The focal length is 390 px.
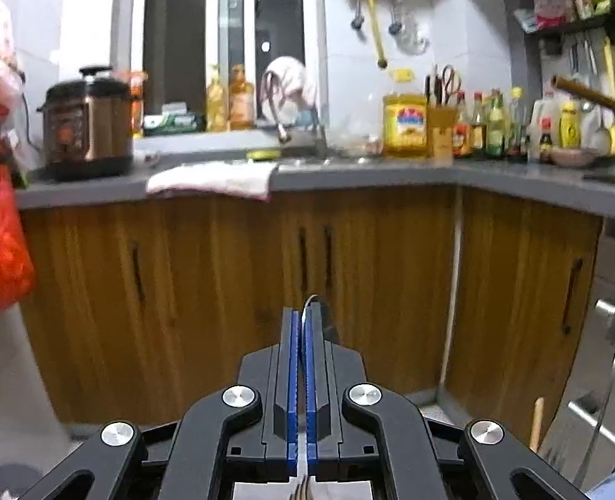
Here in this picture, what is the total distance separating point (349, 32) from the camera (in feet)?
4.41

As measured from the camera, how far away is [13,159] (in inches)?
29.41

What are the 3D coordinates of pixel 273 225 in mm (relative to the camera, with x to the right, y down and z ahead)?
(-80, -58, 917)

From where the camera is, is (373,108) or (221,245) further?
(373,108)

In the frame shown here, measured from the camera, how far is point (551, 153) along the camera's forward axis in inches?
41.66

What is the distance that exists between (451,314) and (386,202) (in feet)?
1.34

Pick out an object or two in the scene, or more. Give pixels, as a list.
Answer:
- thin silver metal utensil [600,419]

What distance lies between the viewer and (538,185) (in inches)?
26.10

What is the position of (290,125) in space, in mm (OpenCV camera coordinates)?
(-57, -412, 1254)

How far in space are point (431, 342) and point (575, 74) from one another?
3.313 ft

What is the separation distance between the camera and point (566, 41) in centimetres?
99.0

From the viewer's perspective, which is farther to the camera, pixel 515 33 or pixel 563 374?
pixel 515 33

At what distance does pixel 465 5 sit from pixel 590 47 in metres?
0.50

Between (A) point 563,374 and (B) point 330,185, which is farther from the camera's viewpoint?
(B) point 330,185

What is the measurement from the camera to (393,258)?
1.01 metres

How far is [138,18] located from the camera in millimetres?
1286

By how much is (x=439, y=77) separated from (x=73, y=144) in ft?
4.05

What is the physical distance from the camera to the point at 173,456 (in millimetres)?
63
